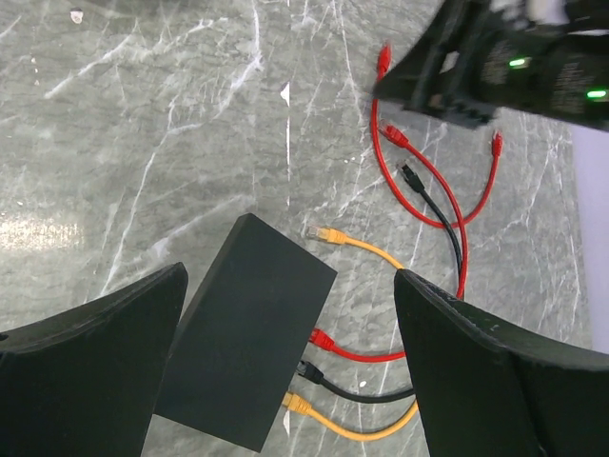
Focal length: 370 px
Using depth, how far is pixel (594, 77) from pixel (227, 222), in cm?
27 cm.
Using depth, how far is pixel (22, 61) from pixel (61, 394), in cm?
27 cm.
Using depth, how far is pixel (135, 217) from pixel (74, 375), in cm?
22 cm.
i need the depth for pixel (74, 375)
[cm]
8 cm.
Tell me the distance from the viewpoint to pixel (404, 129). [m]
0.44 m.
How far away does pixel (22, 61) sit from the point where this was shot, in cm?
25 cm.
